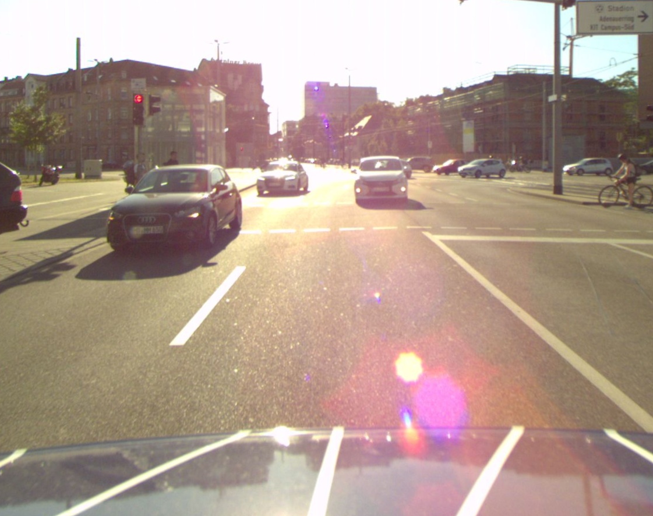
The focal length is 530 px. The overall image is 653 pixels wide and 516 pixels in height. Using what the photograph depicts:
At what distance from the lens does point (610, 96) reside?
7481 cm

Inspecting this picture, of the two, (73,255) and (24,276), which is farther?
(73,255)

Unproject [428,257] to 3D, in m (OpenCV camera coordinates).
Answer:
(1.59, -0.04, 8.30)

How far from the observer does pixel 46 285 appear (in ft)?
24.3

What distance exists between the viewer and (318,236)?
10825 millimetres

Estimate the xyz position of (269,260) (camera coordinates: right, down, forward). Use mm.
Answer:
(-877, 3, 8539)

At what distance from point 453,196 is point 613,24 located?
8809mm

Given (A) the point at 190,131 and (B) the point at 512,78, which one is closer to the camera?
(A) the point at 190,131

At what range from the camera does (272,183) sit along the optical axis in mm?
21801

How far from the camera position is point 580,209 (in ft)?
50.9

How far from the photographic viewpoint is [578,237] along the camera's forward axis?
33.7ft

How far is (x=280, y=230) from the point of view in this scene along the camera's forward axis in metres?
11.7

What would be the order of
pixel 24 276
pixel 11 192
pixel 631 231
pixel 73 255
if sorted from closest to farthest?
1. pixel 24 276
2. pixel 11 192
3. pixel 73 255
4. pixel 631 231

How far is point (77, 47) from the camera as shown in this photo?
36.2 m

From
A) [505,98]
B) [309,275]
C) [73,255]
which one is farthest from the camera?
[505,98]

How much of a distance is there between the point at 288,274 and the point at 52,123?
1192 inches

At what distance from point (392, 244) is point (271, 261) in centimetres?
226

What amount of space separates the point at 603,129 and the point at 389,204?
7414cm

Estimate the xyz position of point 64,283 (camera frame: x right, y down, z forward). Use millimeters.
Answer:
(-3541, 305, 7469)

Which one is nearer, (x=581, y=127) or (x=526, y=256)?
(x=526, y=256)

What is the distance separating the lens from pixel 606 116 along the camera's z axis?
75948mm

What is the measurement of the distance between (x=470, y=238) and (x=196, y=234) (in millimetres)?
5059

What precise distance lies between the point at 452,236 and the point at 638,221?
233 inches
